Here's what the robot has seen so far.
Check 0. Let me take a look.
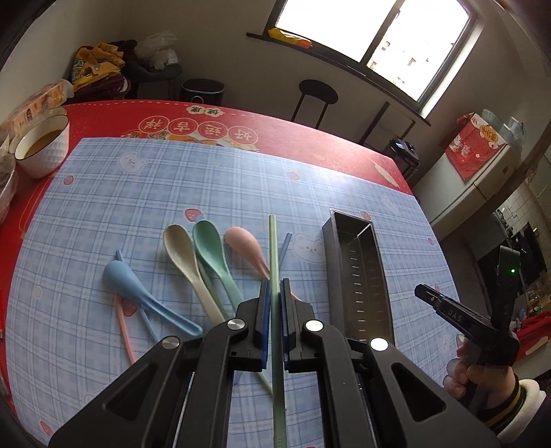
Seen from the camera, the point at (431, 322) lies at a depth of 33 cm.
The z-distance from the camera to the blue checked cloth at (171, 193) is 31 cm.
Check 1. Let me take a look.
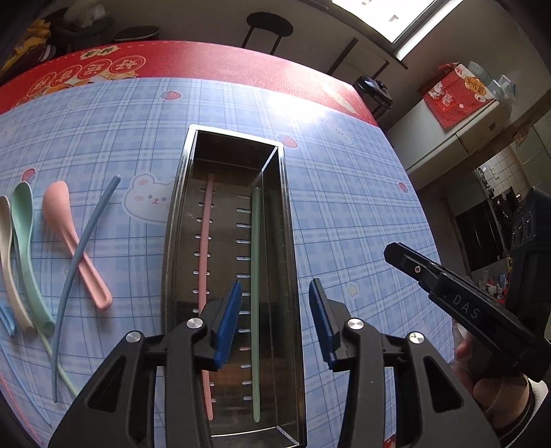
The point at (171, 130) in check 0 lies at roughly 39 cm from the camera.
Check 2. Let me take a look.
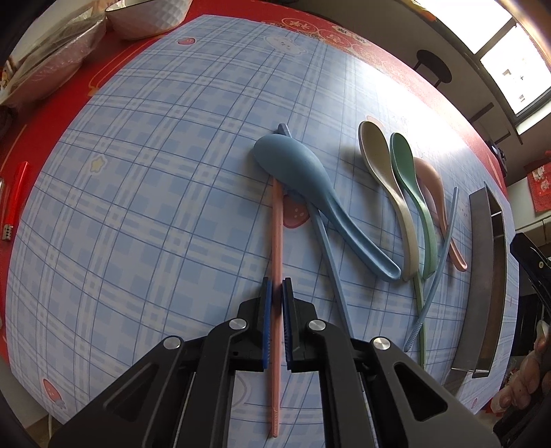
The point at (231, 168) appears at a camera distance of 14 cm.
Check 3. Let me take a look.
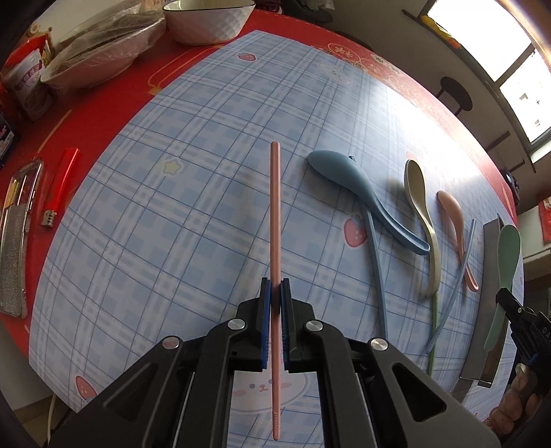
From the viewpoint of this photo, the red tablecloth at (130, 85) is 17 cm away.
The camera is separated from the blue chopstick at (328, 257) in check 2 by 14 cm.
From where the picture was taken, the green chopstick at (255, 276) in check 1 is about 18 cm away.
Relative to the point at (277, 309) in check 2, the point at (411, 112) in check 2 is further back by 12 cm.
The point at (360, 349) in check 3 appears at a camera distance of 7 cm.
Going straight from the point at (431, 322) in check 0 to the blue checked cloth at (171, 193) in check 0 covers 57 cm.
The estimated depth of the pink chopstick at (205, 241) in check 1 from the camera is 18 cm.
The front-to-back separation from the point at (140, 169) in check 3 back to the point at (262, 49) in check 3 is 9 cm.
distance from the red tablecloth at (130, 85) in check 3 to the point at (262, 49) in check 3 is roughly 20 cm
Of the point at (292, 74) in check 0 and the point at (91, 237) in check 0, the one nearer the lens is the point at (91, 237) in check 0.
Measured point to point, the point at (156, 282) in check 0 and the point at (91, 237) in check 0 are 13 cm apart.
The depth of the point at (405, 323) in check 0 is 31 cm.
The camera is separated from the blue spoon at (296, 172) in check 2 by 14 cm.
